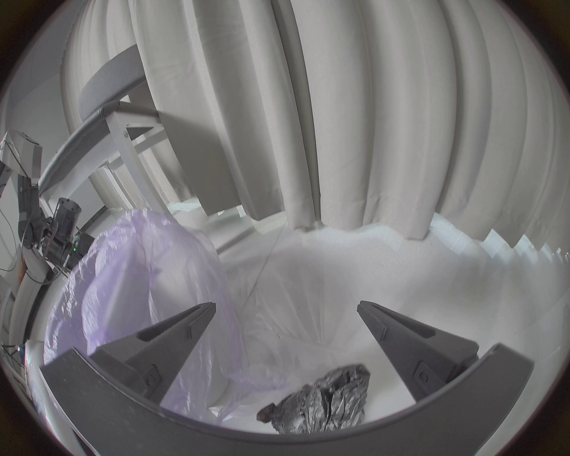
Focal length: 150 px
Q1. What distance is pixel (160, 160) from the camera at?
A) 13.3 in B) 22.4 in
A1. B

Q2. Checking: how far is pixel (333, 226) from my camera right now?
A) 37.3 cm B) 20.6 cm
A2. A

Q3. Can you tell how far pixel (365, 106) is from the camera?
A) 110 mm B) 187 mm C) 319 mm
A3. B

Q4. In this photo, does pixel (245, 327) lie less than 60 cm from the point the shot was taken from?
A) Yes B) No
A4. A

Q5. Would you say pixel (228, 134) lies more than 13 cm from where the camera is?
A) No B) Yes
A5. B

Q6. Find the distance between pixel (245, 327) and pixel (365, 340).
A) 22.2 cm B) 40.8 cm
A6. A

